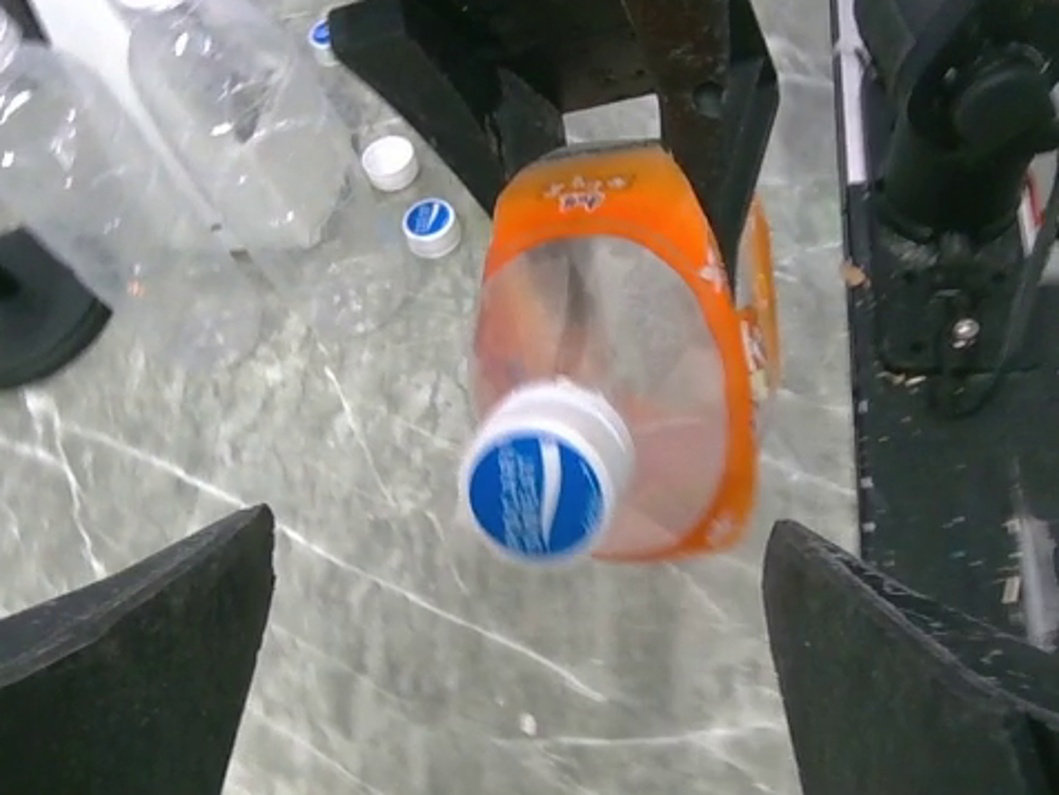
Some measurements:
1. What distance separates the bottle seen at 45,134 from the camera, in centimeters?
33.0
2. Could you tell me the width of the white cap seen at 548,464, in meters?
0.028
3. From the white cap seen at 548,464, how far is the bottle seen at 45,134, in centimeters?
28.8
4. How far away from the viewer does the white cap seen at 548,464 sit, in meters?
0.153
